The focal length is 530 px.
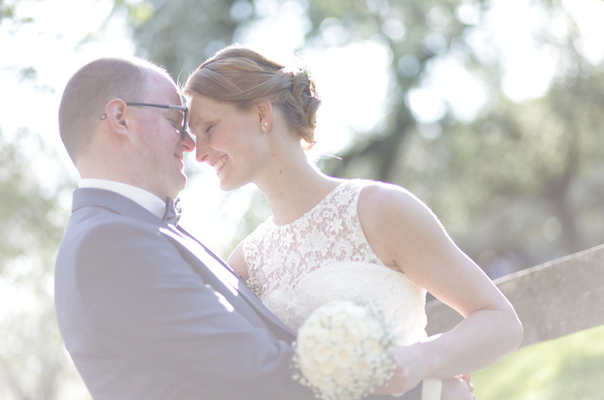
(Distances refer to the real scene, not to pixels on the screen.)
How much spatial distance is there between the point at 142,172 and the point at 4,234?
6.20 m

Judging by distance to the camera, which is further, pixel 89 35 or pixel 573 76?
pixel 573 76

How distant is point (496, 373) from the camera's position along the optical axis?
6.25 metres

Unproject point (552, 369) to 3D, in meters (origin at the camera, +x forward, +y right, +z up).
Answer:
(4.92, 2.33, -1.58)

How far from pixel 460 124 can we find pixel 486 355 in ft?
41.2

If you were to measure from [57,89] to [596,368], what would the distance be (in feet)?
19.7

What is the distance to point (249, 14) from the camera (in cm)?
1285

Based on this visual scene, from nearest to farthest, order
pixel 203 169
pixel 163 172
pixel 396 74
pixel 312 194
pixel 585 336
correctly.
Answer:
pixel 163 172 < pixel 312 194 < pixel 585 336 < pixel 203 169 < pixel 396 74

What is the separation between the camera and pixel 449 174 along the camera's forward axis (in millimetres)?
13750

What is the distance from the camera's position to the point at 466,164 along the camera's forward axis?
1575cm

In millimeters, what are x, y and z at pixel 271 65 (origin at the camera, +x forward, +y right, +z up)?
(3090, -179, 784)

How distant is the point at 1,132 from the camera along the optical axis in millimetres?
6582

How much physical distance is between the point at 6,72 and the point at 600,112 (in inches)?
695

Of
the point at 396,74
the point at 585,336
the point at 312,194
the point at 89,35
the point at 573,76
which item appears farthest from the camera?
the point at 573,76

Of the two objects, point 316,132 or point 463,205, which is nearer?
point 316,132

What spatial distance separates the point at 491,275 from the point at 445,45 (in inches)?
756

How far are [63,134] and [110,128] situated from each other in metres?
0.27

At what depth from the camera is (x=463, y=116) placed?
14.1 m

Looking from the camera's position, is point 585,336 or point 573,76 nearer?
point 585,336

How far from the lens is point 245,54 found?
302 cm

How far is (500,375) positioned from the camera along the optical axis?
598cm

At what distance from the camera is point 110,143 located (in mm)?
2439

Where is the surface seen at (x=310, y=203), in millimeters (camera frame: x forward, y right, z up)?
(3031, 48, -23)
